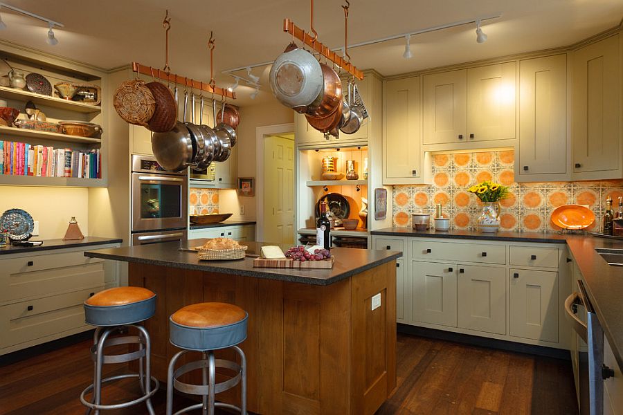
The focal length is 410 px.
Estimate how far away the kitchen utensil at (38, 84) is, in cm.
367.6
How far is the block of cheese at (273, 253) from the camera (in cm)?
222.5
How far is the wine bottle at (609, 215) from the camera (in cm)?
337.5
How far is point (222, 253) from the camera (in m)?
2.27
